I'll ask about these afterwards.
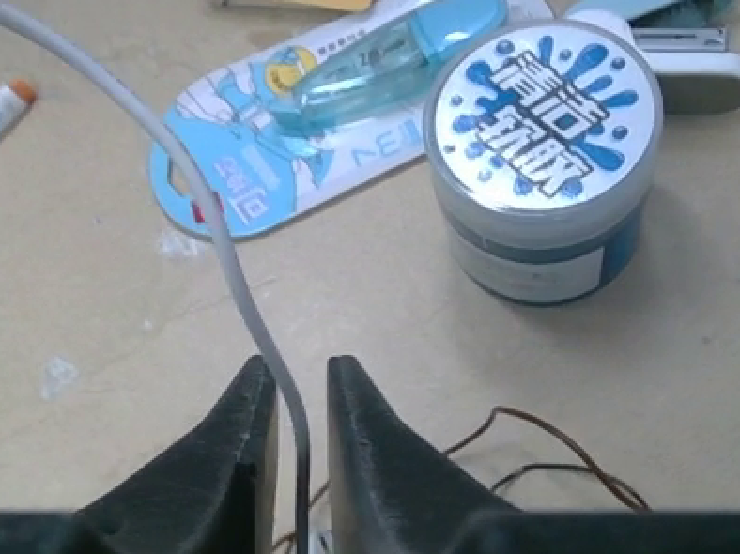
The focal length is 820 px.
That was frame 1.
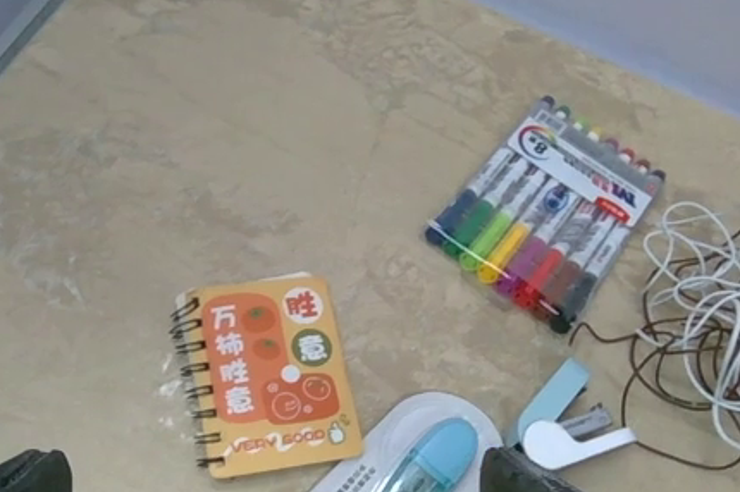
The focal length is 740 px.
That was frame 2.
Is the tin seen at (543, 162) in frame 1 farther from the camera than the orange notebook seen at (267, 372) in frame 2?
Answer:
Nope
